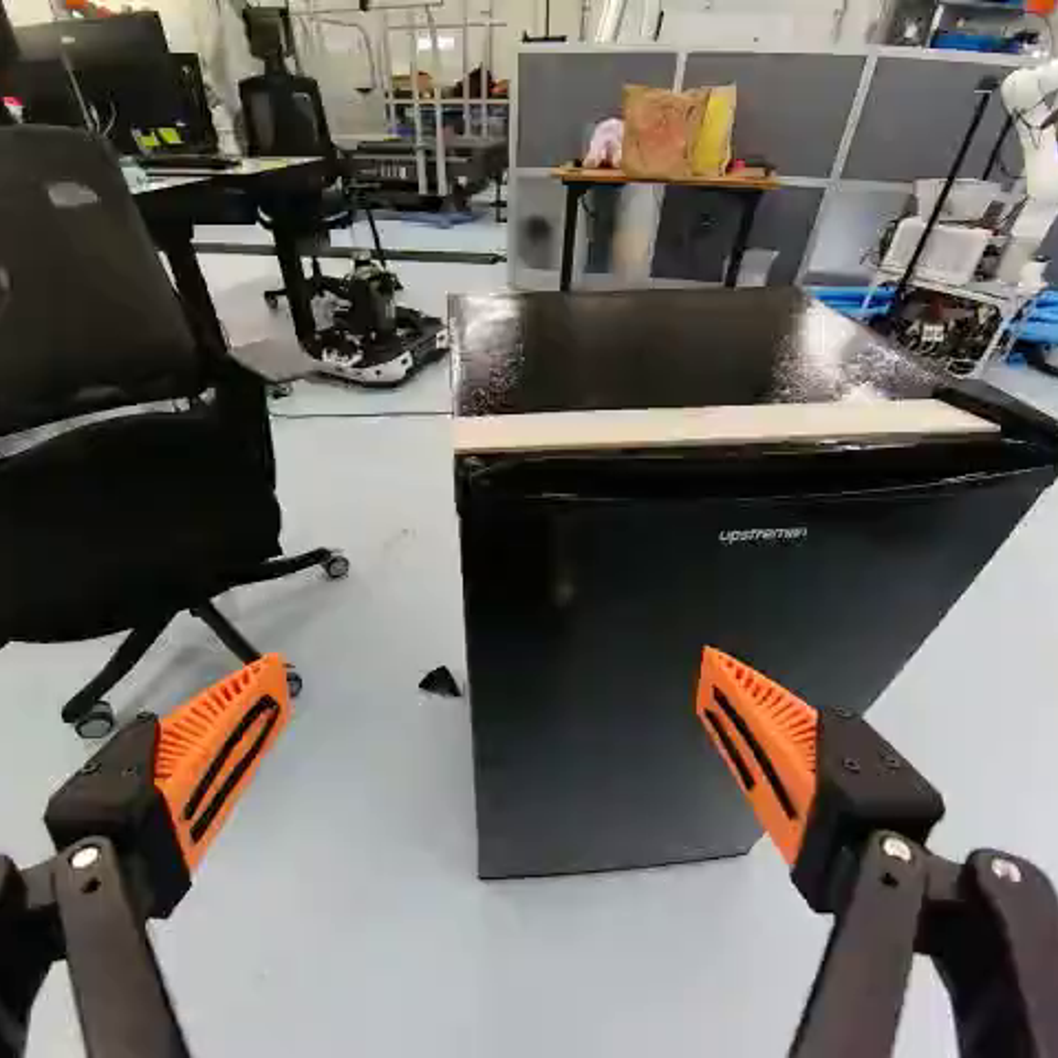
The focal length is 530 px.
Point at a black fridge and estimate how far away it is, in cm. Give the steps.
Position in the image: (807, 552)
Edges: (464, 587), (990, 556)
Apparent span = sqrt((990 - 464)^2 + (587 - 556)^2) = 527 px
Actual span: about 44.3 cm
Depth = focal length * actual span / apparent span = 530 * 44.3 / 527 = 44.6 cm
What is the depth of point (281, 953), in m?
0.77
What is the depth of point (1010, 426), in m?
0.39
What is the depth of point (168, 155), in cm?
181.0
